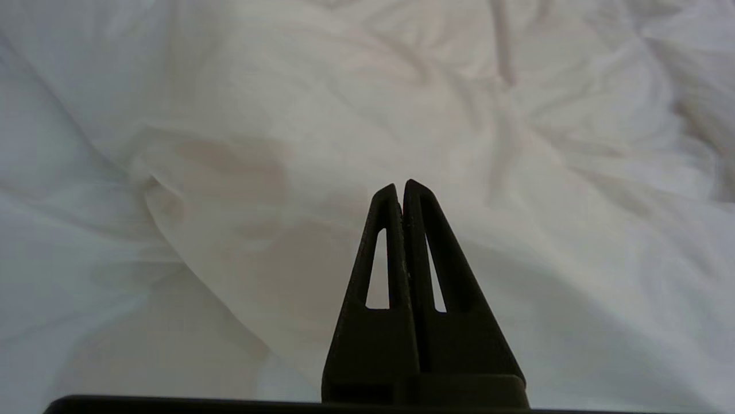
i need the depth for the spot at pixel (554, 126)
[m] 0.239 m
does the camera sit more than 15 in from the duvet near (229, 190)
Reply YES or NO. NO
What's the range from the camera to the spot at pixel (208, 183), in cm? 17.4 cm
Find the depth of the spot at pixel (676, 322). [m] 0.245 m
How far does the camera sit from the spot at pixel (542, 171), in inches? 8.5 in
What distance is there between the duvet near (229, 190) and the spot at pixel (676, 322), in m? 0.289 m
